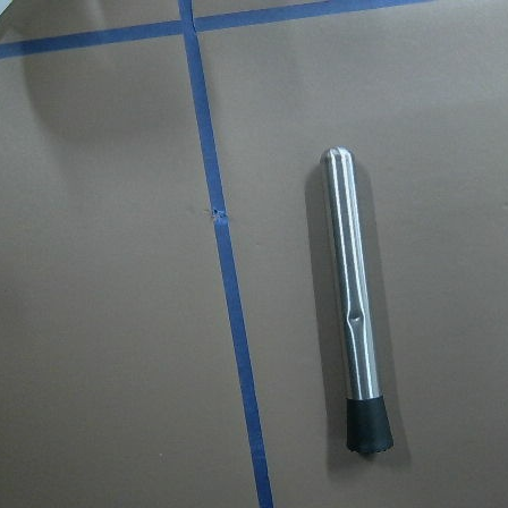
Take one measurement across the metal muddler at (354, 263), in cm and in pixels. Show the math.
Real size: about 20.6 cm
Endpoints: (344, 149), (371, 453)
Apparent size = sqrt((371 - 344)^2 + (453 - 149)^2) = 305 px
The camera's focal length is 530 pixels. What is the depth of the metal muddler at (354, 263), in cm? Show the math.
Distance = focal length * real size / apparent size = 530 * 20.6 / 305 = 35.8 cm
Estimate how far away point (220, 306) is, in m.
0.370
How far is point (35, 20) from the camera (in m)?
0.361
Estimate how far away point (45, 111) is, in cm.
36.1
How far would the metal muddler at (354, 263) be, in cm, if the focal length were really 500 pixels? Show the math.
Distance = focal length * real size / apparent size = 500 * 20.6 / 305 = 33.8 cm
